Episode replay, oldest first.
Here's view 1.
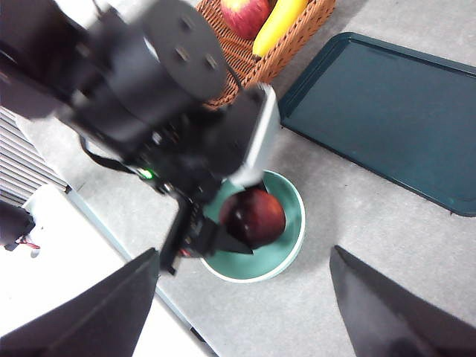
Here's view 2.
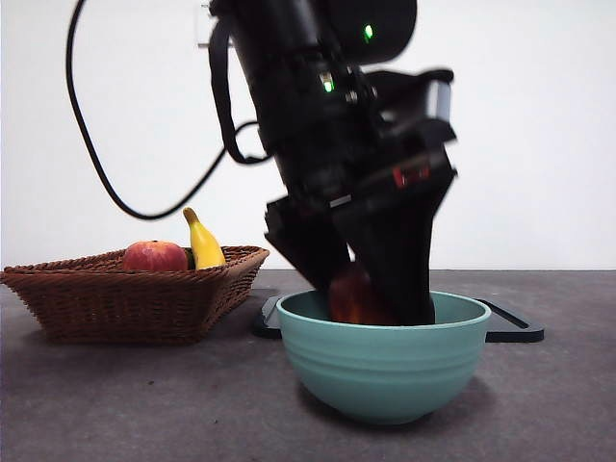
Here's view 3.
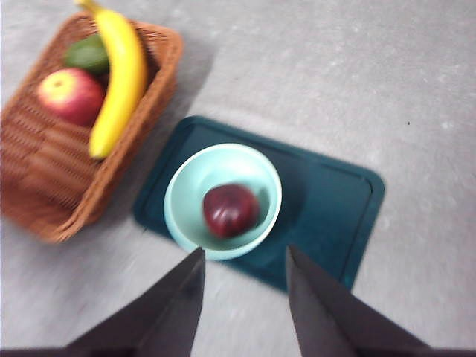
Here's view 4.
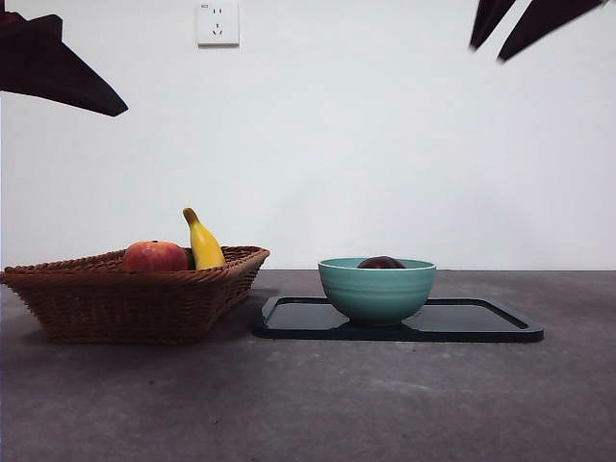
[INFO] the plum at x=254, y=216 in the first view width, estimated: 6.2 cm
